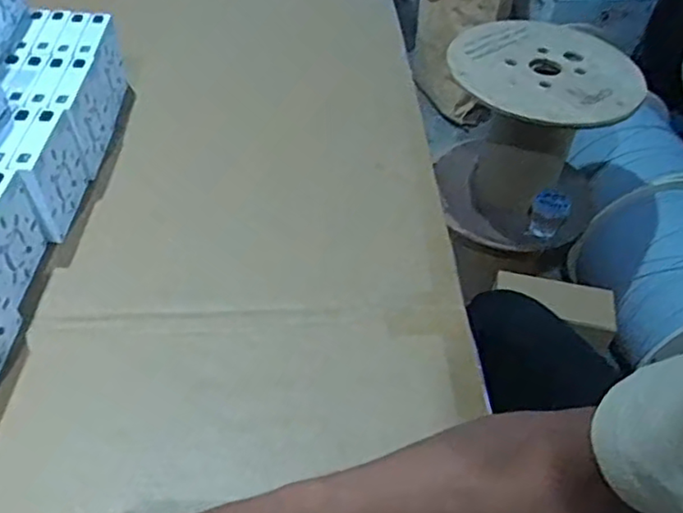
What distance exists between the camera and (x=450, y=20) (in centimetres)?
193.9

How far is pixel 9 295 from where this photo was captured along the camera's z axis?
51.6cm

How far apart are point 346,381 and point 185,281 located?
0.162 meters

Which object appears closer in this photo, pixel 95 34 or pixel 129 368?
pixel 129 368

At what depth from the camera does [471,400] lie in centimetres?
50.4

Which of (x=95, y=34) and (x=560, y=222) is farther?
(x=560, y=222)

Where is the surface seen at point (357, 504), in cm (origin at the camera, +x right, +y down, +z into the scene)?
(0.9, 13.6, 35.7)

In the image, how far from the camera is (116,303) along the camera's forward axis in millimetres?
545

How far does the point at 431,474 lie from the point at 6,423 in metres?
0.305

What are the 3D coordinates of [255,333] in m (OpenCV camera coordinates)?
(-0.070, 0.063, 0.537)

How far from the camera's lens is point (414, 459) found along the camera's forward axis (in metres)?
0.387

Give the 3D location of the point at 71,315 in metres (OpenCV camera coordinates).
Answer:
(-0.221, 0.048, 0.540)

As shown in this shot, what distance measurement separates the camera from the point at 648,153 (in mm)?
1423

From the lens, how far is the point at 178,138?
74.4cm

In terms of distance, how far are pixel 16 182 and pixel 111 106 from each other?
19.0 centimetres

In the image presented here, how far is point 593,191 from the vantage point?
135.4 centimetres

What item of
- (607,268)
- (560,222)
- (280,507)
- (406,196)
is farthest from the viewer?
(607,268)

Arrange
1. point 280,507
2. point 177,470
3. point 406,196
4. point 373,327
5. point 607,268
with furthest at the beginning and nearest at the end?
point 607,268 → point 406,196 → point 373,327 → point 177,470 → point 280,507

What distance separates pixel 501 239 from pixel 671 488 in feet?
3.084

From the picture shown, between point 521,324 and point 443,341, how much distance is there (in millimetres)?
191

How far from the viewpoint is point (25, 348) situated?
0.510 meters

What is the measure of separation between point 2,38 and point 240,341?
37.9 centimetres
